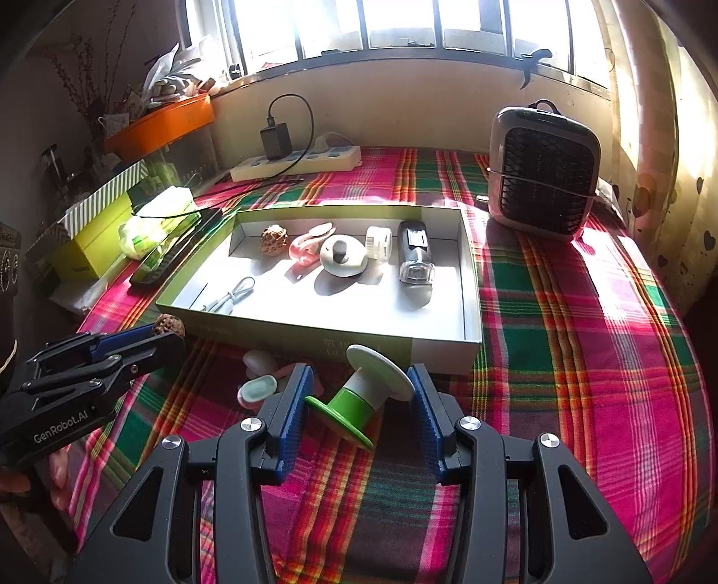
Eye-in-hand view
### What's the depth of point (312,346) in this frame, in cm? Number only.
16.5

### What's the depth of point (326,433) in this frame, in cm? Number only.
14.5

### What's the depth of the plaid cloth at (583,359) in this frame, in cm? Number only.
14.7

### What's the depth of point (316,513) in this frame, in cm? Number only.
11.2

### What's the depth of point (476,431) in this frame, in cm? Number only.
7.0

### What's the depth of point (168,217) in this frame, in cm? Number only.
33.1

